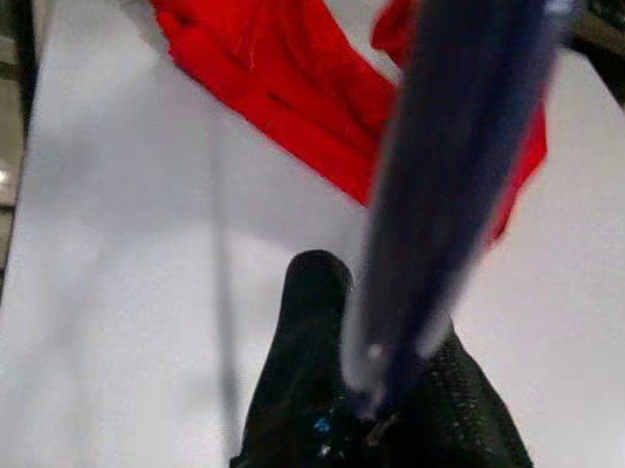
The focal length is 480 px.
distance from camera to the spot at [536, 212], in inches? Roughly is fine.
I'd estimate 14 inches.
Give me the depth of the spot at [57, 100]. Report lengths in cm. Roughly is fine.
The spot at [57, 100] sits about 23 centimetres away.
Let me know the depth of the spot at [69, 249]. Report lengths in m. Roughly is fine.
It's about 0.20 metres away.
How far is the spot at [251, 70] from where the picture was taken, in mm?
Its depth is about 300 millimetres.
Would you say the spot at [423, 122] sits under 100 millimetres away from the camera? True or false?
True.
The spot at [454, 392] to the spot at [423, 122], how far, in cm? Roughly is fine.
About 4 centimetres apart.
